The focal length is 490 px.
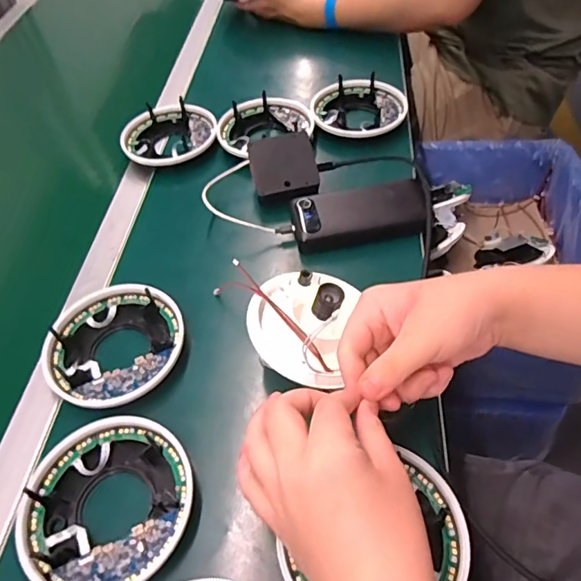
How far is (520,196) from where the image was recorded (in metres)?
0.948

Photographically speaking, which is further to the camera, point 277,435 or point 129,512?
point 129,512

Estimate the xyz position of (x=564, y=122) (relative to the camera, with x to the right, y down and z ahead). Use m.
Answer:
(1.009, -0.619, 1.796)

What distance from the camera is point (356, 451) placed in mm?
269

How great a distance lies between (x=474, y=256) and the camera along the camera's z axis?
2.805ft

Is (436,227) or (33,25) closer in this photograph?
(436,227)

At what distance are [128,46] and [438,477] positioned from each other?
1.602 metres

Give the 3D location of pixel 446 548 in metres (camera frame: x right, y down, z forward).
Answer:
(0.111, 0.183, 0.345)

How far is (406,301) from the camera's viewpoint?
34.8 cm

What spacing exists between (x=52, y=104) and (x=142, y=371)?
1.124 meters

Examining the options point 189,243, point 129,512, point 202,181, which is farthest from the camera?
point 202,181

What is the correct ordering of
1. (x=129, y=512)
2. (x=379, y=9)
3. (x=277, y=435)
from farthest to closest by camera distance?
1. (x=379, y=9)
2. (x=129, y=512)
3. (x=277, y=435)

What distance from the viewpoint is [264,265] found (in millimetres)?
559

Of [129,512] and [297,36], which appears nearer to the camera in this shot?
[129,512]

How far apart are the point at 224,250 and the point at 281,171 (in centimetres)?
11.6

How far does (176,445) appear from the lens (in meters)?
0.404

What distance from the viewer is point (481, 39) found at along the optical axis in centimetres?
89.3

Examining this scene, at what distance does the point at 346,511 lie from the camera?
0.257 metres

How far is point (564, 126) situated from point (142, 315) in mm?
1842

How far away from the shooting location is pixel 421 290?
34.6 cm

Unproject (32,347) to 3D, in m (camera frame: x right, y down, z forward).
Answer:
(-0.716, 0.158, 1.350)

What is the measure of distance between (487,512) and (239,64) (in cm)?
86.3

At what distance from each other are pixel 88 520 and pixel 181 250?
301mm
